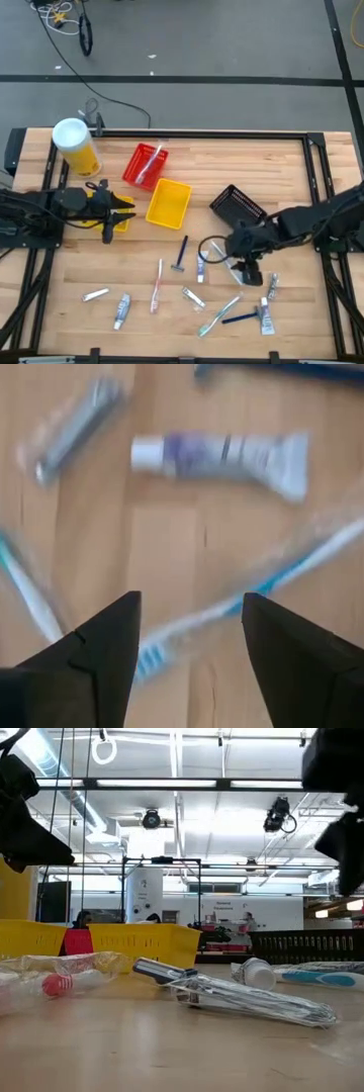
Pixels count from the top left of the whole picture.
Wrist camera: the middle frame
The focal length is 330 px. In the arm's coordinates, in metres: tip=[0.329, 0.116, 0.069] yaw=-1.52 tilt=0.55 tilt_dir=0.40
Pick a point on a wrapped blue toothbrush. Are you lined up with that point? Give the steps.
Wrapped blue toothbrush: at (271, 575)
Spot straight below the gripper: (214, 602)
Offset right in the image ≈ 0.032 m
Offset up in the image ≈ 0.015 m
Image right, in the arm's axes = (cos(yaw), sin(yaw)) = (cos(-1.52), sin(-1.52)) = (0.051, -0.999)
Image up, in the arm's axes = (-sin(yaw), cos(yaw)) = (0.999, 0.051)
Move = offset right · image right + offset up · image up = 0.032 · (0.051, -0.999) + 0.015 · (0.999, 0.051) = (0.017, -0.031) m
Target = tip + move = (0.329, 0.116) + (0.017, -0.031) = (0.346, 0.085) m
Length of the move = √(0.017² + (-0.031)²) = 0.035 m
Lined up (within 0.02 m)? 0.035 ≥ 0.02, so no
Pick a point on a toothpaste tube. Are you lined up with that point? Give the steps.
Toothpaste tube: at (221, 455)
Spot straight below the gripper: (214, 602)
Offset right in the image ≈ 0.006 m
Offset up in the image ≈ 0.079 m
Image right, in the arm's axes = (cos(yaw), sin(yaw)) = (cos(-1.52), sin(-1.52)) = (0.051, -0.999)
Image up, in the arm's axes = (-sin(yaw), cos(yaw)) = (0.999, 0.051)
Move = offset right · image right + offset up · image up = 0.006 · (0.051, -0.999) + 0.079 · (0.999, 0.051) = (0.079, -0.002) m
Target = tip + move = (0.329, 0.116) + (0.079, -0.002) = (0.408, 0.114) m
Length of the move = √(0.079² + (-0.002)²) = 0.079 m
Lined up (within 0.02 m)? 0.079 ≥ 0.02, so no
